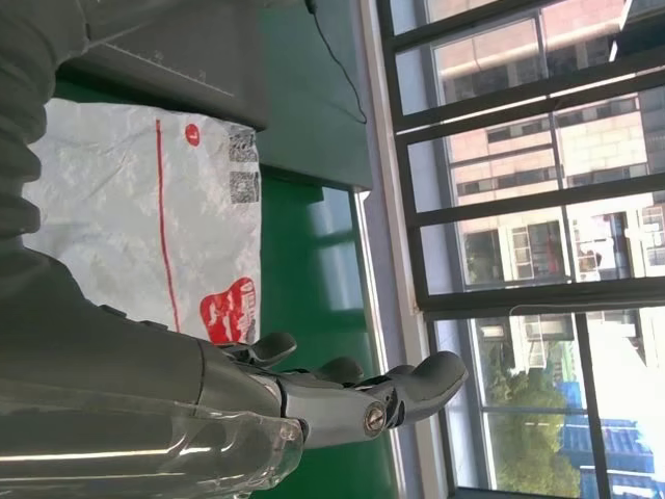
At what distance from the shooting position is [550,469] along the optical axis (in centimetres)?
298.9

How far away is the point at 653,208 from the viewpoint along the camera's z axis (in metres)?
2.623

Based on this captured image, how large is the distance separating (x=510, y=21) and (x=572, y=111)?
2.599ft

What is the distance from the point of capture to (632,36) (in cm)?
268.0

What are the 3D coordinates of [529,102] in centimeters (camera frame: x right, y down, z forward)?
(133.2, -99.4, 298.2)

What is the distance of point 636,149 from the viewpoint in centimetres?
267.1

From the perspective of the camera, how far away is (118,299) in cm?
33.1

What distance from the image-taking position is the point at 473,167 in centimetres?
319.9

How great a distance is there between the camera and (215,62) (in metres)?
0.411

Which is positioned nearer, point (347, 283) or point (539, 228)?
point (347, 283)

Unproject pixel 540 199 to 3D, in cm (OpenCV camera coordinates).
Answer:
(139.9, -33.8, 295.7)

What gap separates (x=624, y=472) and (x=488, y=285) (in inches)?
56.74

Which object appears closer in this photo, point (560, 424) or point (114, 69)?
point (114, 69)

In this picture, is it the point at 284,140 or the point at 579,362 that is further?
the point at 579,362

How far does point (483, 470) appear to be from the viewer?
3238 millimetres

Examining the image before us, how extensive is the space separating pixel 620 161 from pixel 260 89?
9.660 feet

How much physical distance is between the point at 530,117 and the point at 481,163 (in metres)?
0.431

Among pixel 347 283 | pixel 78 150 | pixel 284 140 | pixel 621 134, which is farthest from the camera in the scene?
pixel 621 134

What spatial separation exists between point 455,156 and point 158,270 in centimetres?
316.7

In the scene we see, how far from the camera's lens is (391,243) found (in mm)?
3334

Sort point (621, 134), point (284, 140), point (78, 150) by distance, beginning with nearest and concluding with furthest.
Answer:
point (78, 150) < point (284, 140) < point (621, 134)

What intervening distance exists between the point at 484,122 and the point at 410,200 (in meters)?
0.766

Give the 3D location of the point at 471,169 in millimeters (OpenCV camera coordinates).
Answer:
(1003, -573, 3205)
